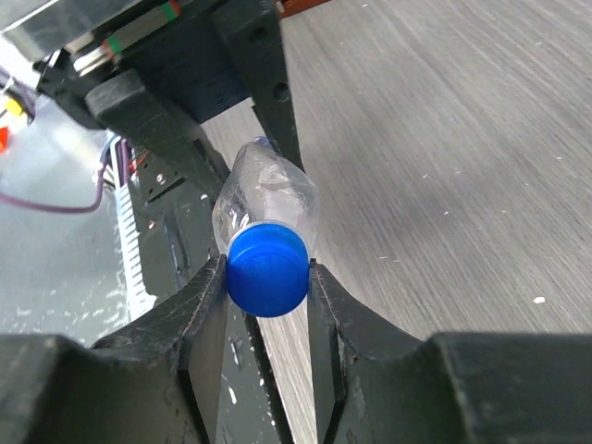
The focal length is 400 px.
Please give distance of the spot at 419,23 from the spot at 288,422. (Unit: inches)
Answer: 13.9 inches
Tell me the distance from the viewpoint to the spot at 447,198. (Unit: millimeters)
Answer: 297 millimeters
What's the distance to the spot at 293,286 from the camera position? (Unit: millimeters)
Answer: 136 millimeters
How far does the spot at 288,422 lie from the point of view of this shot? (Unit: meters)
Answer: 0.296 meters
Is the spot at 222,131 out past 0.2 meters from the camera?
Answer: yes
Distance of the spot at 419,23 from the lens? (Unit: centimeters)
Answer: 36.1 centimeters
